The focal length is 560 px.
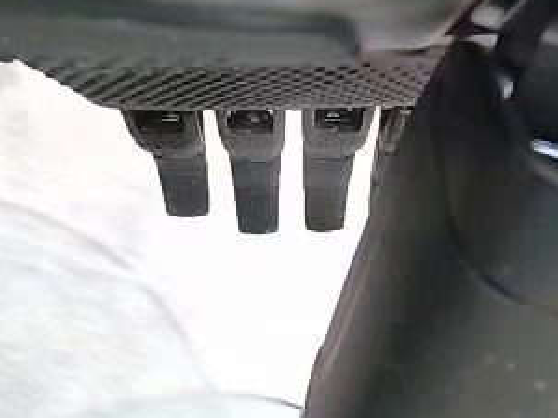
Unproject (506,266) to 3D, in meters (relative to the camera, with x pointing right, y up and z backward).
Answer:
(0.021, -0.005, -0.052)

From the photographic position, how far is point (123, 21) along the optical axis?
2.57 inches

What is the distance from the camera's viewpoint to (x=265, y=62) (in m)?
0.075

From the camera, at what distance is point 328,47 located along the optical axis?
0.068 m

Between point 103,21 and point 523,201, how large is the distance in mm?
48

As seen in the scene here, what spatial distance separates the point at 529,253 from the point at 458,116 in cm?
1.5

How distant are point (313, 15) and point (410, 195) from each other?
21mm

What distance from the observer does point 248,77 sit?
10.3cm

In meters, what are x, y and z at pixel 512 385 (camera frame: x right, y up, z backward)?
(0.024, -0.018, -0.056)

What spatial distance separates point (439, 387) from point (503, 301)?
0.012 meters

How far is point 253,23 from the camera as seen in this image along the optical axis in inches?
2.53

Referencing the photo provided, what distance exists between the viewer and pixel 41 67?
82 mm

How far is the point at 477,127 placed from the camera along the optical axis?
5.4cm

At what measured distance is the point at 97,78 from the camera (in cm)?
9.5

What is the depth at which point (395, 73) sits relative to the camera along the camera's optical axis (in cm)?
9.1

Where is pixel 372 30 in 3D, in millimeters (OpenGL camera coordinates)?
(10, 19, -63)

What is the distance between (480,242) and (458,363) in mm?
13
